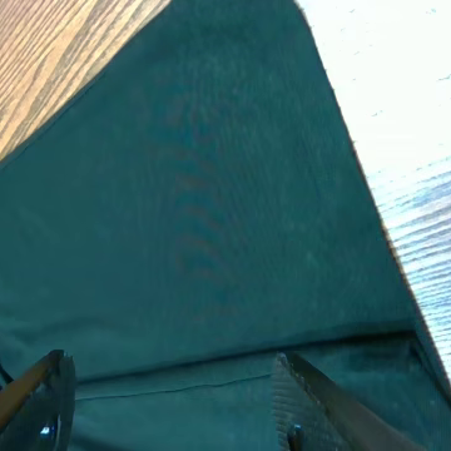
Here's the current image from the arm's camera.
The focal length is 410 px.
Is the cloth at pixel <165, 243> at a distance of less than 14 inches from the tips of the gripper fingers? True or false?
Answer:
true
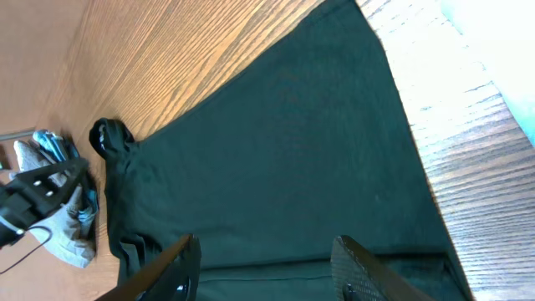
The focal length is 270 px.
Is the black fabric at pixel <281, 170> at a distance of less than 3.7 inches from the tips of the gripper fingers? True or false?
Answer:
false
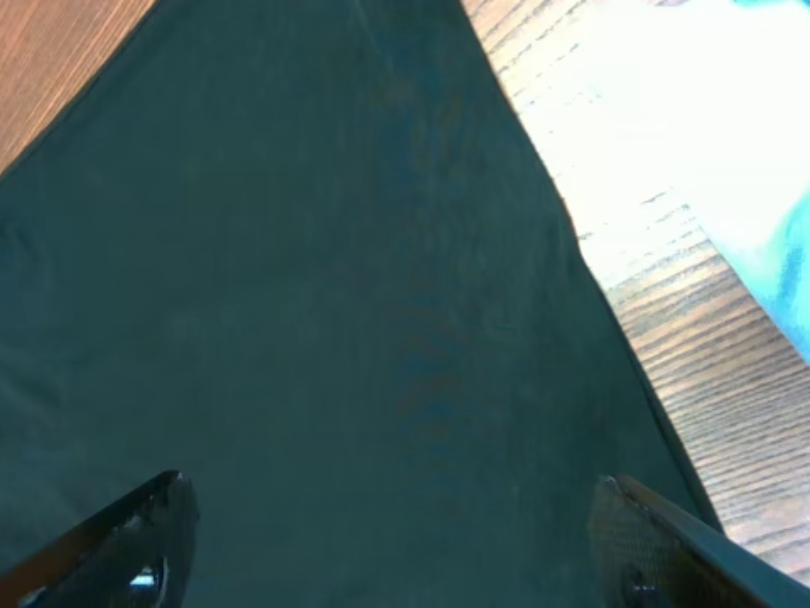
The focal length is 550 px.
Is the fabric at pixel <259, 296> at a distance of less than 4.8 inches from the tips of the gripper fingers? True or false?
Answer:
false
